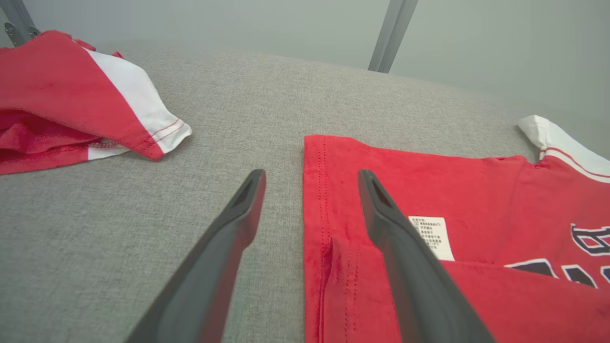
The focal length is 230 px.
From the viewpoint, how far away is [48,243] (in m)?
0.125

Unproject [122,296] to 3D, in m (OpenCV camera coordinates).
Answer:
(-0.094, 0.069, 0.116)

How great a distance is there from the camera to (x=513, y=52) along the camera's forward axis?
631mm

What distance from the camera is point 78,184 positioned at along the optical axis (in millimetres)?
150

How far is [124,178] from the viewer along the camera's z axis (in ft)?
0.518

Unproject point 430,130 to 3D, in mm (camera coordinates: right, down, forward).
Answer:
(135, -36, 250)

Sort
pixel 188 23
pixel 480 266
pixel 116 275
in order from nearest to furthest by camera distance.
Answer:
pixel 116 275 < pixel 480 266 < pixel 188 23

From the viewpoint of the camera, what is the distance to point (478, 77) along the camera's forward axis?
68.7cm

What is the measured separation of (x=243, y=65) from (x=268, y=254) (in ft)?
0.788

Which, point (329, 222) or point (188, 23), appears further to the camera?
point (188, 23)

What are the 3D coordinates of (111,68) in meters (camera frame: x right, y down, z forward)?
(-0.158, -0.078, 0.185)

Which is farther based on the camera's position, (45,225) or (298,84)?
(298,84)

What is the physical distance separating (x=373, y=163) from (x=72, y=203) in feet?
0.705

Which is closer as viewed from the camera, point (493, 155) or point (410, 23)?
point (493, 155)

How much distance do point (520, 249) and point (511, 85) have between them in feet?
2.585

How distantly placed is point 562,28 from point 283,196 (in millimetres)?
901

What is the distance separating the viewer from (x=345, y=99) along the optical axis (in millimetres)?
270

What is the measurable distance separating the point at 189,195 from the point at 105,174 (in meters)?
0.062

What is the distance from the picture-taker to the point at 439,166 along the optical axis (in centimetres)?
20.9

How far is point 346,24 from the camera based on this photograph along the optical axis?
57.4cm

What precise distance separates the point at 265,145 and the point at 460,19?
0.668m

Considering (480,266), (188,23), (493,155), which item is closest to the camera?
(480,266)

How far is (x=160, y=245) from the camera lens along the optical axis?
0.134m
